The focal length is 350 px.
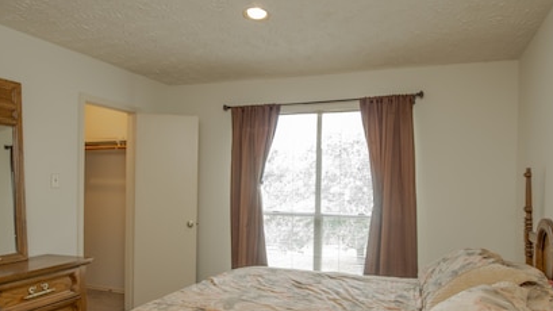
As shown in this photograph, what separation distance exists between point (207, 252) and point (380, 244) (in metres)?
1.93

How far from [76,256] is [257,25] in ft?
7.89

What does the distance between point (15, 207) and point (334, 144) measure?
8.87ft

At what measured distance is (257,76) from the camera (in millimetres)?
3827

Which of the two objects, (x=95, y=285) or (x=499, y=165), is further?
(x=95, y=285)

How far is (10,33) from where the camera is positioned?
9.48ft

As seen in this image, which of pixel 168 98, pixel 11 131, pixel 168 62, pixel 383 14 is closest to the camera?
pixel 383 14

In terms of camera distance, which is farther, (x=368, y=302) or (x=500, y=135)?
(x=500, y=135)

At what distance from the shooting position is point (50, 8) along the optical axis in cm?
254

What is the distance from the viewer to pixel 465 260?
174cm

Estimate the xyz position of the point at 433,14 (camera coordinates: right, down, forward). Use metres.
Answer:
(1.03, -0.91, 2.30)

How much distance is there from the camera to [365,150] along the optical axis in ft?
11.4

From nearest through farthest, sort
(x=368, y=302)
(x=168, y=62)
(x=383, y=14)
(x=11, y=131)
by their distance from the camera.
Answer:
(x=368, y=302), (x=383, y=14), (x=11, y=131), (x=168, y=62)

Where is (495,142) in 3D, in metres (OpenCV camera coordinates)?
(1.97, -0.11, 3.01)

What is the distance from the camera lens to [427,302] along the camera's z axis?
157cm

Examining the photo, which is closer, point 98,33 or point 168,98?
point 98,33

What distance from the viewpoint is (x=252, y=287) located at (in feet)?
6.99

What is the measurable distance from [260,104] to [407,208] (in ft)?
6.09

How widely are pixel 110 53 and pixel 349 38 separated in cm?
209

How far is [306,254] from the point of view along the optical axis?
3640 mm

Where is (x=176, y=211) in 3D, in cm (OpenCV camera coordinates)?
(-105, 62, 387)

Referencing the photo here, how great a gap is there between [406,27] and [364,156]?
132 centimetres

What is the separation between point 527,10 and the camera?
2.17 metres
